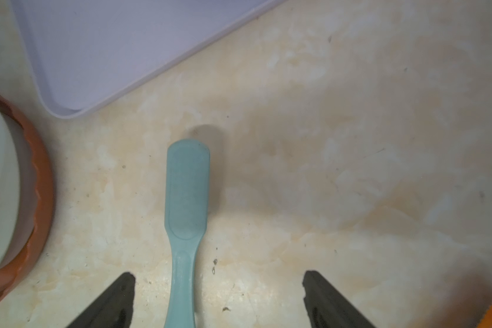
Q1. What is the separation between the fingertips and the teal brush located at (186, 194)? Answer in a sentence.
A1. The gap from the gripper tips to the teal brush located at (186, 194) is around 0.06 m.

